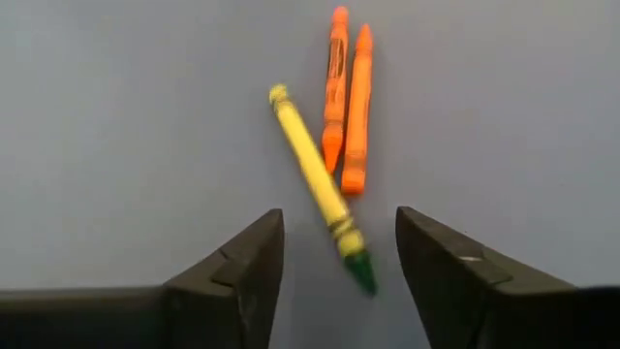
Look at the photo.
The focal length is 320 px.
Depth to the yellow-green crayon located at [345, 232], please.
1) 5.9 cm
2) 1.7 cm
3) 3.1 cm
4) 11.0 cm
4)
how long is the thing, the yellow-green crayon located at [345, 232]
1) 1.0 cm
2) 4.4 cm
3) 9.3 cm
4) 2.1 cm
3)
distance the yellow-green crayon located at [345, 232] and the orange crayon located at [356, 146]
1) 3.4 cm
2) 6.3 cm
1)
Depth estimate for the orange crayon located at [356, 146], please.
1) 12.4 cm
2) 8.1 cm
1)
